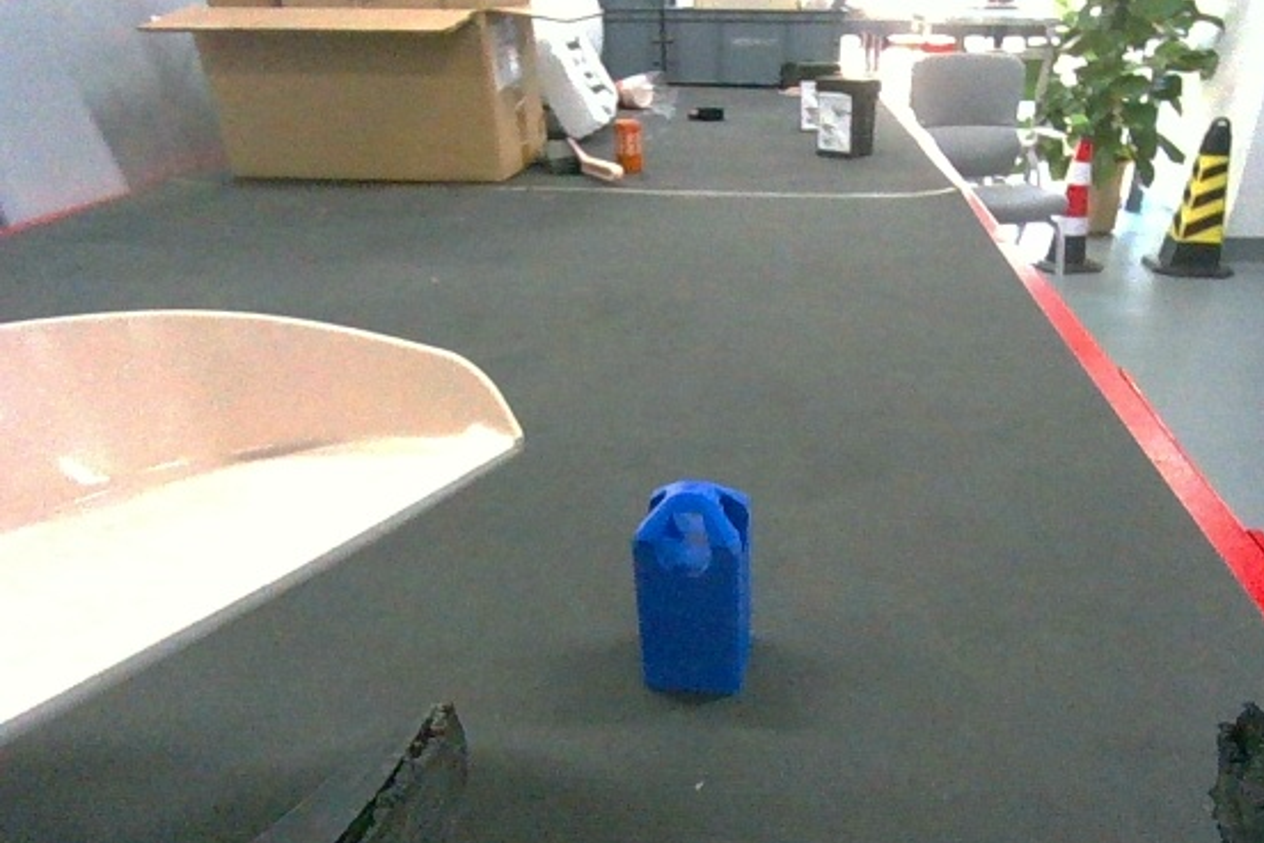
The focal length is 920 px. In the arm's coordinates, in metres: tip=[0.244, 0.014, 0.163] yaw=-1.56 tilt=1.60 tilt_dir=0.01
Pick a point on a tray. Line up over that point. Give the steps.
Tray: at (209, 489)
Spot straight below the gripper: below the image
Gap right in the image ≈ -0.216 m
Gap up in the image ≈ 0.229 m
Image right, in the arm's axes = (cos(yaw), sin(yaw)) = (cos(-1.56), sin(-1.56)) = (0.011, -1.000)
Image up, in the arm's axes = (-sin(yaw), cos(yaw)) = (1.000, 0.011)
Move = gap right × image right + gap up × image up = -0.216 × (0.011, -1.000) + 0.229 × (1.000, 0.011) = (0.227, 0.219) m
Target = tip + move = (0.244, 0.014) + (0.227, 0.219) = (0.471, 0.233) m
Length of the move = √(0.227² + 0.219²) = 0.315 m
Already lined up (within 0.02 m)? 0.315 ≥ 0.02, so no
